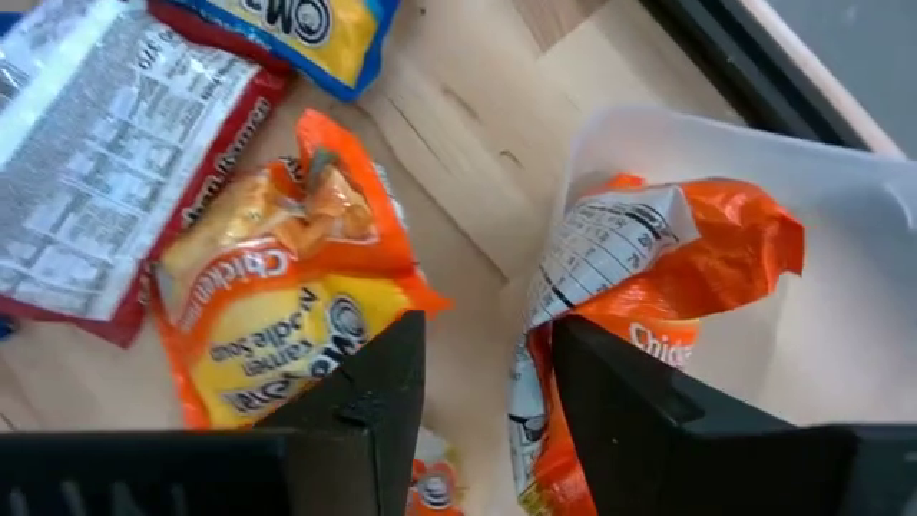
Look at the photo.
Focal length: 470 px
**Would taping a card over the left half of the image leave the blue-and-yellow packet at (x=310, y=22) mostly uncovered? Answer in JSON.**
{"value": "no"}

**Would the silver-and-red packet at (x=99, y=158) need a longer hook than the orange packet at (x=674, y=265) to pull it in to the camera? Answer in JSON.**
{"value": "yes"}

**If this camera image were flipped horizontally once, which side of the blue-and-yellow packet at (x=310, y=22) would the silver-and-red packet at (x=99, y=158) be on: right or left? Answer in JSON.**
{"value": "right"}

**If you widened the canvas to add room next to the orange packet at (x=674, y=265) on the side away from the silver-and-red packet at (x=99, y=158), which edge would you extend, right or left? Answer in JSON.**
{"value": "right"}

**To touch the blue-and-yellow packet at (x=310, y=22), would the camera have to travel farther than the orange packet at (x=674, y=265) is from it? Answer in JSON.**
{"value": "yes"}

